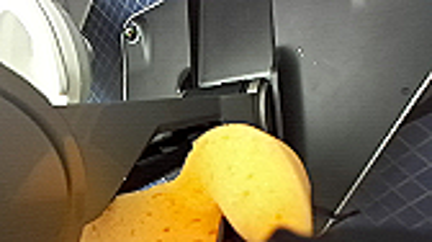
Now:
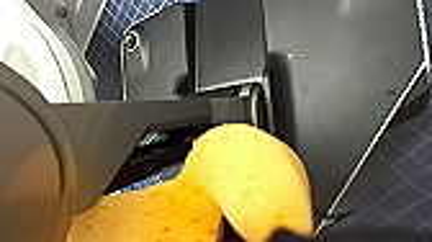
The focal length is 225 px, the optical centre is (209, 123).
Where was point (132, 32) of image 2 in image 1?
[132, 24]
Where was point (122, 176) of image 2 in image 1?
[132, 179]
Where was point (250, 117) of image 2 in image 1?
[258, 114]
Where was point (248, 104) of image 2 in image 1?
[255, 100]
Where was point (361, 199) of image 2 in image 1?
[363, 196]
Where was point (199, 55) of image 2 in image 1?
[203, 49]
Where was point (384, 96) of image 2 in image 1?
[397, 94]
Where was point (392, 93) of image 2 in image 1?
[406, 91]
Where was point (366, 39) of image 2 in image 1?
[380, 35]
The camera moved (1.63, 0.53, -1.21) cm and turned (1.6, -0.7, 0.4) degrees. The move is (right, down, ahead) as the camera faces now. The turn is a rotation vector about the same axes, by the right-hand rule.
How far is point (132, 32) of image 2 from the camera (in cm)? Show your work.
Same point in image 1: (132, 24)
Lens distortion: small
With the camera's turn undone = (132, 24) rotated by (-1.6, 0.7, -0.4) degrees = (135, 32)
Disparity in x = 135 − 132 = 3 px, too small to triangulate
Depth ≈ 61.0 cm
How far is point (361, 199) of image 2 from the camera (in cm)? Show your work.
Same point in image 1: (363, 196)
Lens distortion: small
With the camera's turn undone = (363, 196) rotated by (-1.6, 0.7, -0.4) degrees = (369, 203)
Disparity in x = 369 − 361 = 8 px, too small to triangulate
Depth ≈ 66.1 cm
